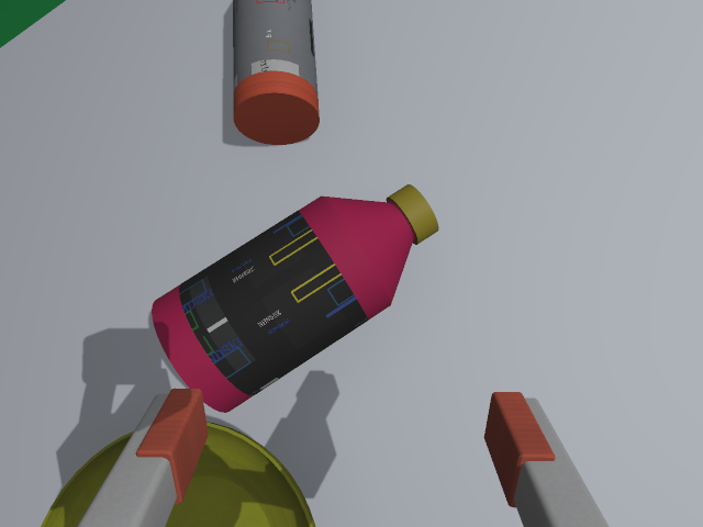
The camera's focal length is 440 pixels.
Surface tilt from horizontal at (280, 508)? 32°
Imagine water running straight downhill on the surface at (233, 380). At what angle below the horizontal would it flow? 54°
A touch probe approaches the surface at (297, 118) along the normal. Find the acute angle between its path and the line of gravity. 90°
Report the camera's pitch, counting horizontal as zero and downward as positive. 72°
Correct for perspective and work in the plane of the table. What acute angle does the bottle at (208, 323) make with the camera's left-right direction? 33°
